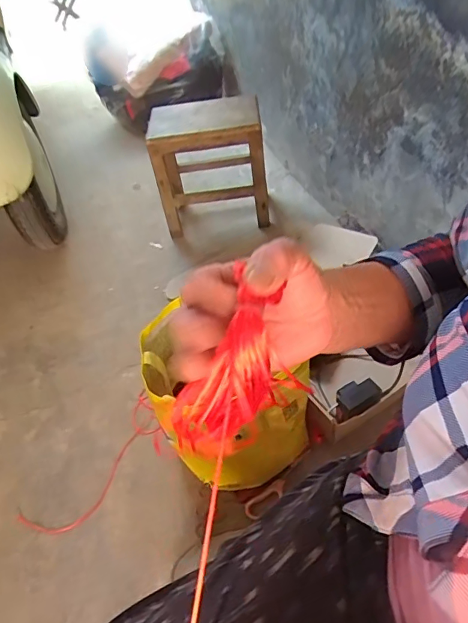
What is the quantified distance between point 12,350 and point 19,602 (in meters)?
0.53

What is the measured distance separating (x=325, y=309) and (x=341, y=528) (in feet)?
0.53

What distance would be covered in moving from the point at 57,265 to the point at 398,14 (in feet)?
3.10

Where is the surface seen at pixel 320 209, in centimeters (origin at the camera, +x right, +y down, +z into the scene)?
(23.3, -27.5, 124.6)

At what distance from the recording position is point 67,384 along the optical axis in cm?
96.0

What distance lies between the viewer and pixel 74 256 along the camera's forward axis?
4.128 ft

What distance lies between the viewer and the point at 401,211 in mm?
945

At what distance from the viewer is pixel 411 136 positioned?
32.84 inches

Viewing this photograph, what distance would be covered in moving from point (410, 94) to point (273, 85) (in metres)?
0.57

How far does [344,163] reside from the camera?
108.7 cm

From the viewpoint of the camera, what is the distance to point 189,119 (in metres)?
1.10

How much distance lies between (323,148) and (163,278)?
1.682 feet

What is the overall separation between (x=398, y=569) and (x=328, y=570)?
49mm

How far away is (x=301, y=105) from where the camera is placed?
3.930 ft

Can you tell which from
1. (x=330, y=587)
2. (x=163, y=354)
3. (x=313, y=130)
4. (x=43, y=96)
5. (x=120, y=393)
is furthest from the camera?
(x=43, y=96)

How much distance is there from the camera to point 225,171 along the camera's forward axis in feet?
4.32

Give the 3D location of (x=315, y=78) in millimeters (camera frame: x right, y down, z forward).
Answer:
(193, -548, 1091)

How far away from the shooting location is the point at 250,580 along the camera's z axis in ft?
1.11

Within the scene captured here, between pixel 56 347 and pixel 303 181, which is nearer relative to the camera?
pixel 56 347

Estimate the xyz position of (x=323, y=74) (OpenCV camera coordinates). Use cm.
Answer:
(20.3, -53.7, 105.0)

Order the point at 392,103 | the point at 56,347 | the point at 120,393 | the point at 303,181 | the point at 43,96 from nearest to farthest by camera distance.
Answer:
1. the point at 392,103
2. the point at 120,393
3. the point at 56,347
4. the point at 303,181
5. the point at 43,96

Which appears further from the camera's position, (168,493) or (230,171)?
(230,171)
